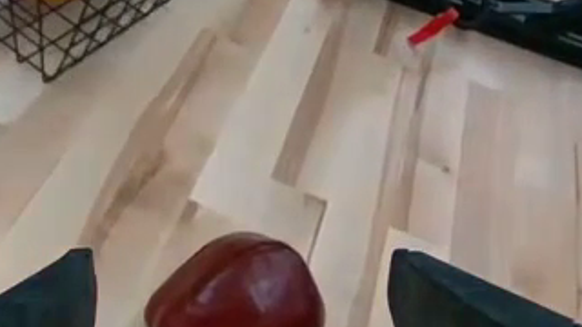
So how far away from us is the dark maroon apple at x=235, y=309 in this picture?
26.9cm
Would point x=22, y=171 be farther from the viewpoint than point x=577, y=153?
no
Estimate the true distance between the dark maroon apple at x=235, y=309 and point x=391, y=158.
22.8cm
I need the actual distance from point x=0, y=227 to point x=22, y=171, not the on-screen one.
4.5cm
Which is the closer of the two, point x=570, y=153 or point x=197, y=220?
point x=197, y=220
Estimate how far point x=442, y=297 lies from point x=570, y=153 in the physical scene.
48.0cm
